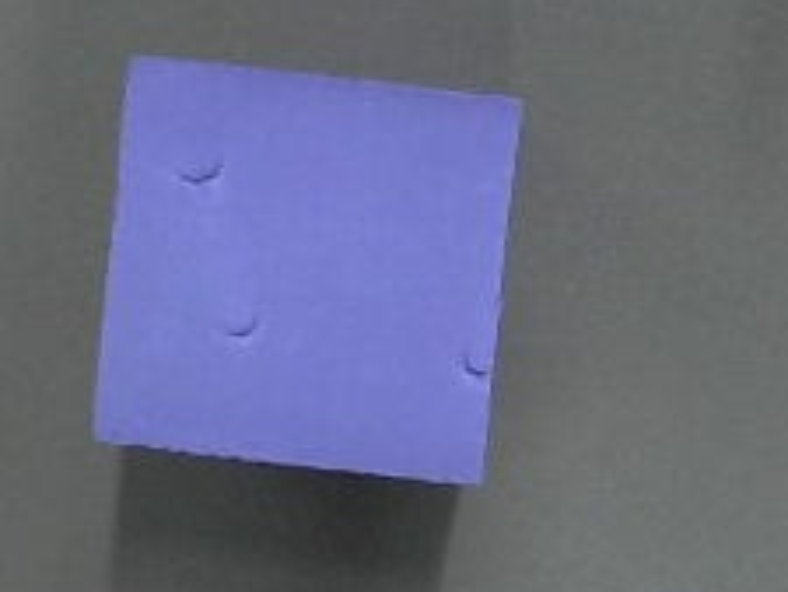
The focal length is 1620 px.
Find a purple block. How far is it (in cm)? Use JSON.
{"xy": [309, 264], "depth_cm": 24.8}
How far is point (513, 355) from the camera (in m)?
0.31
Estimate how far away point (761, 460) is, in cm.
30.7
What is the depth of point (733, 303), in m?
0.30
